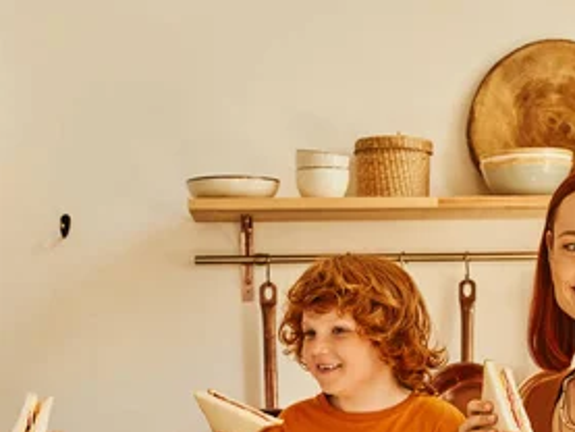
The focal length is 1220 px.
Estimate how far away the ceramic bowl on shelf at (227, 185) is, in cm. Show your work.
Edges: (185, 185), (280, 185)
Actual size ≈ 18.1 cm
Size in pixels = 280 − 185 = 95 px
Distance = focal length × actual size / size in pixels = 1220 × 18.1 / 95 = 232.4 cm
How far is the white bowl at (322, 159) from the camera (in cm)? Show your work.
Edges: (295, 158), (349, 158)
Actual size ≈ 10.5 cm
Size in pixels = 349 − 295 = 54 px
Distance = focal length × actual size / size in pixels = 1220 × 10.5 / 54 = 237.2 cm
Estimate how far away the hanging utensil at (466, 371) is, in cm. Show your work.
Edges: (469, 262), (434, 389)
Actual size ≈ 27.5 cm
Size in pixels = √((469 − 434)² + (389 − 262)²) = 132 px
Distance = focal length × actual size / size in pixels = 1220 × 27.5 / 132 = 254.2 cm
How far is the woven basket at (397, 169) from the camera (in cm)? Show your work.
Edges: (352, 165), (431, 165)
Actual size ≈ 15.6 cm
Size in pixels = 431 − 352 = 79 px
Distance = focal length × actual size / size in pixels = 1220 × 15.6 / 79 = 240.9 cm
